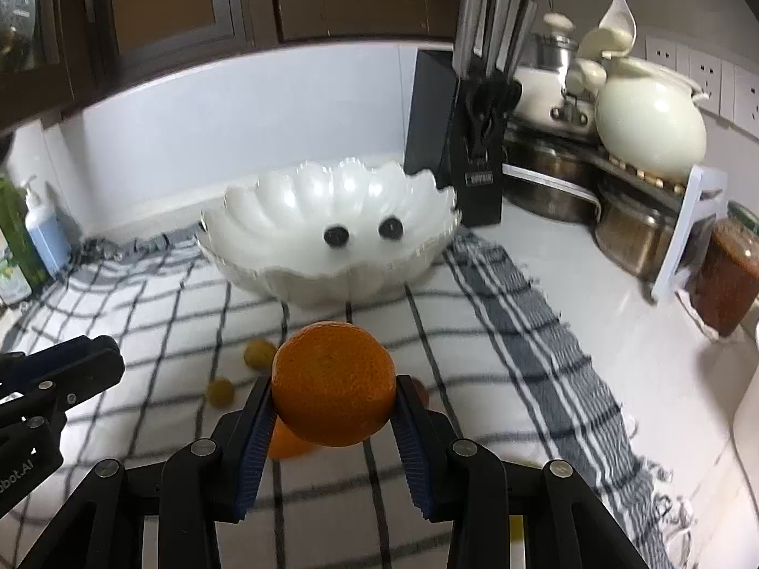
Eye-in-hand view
Taking the orange at (x=332, y=381) as the starting point, is the black knife block at (x=438, y=127) up or down in the frame?
Answer: up
The black knife block at (x=438, y=127) is fixed in place. Closer to the camera or farther from it: which way does the orange at (x=332, y=381) have to go to reach it?
Answer: farther
From this view, does the orange at (x=332, y=381) appear wider than 2 cm? Yes or no?
Answer: yes
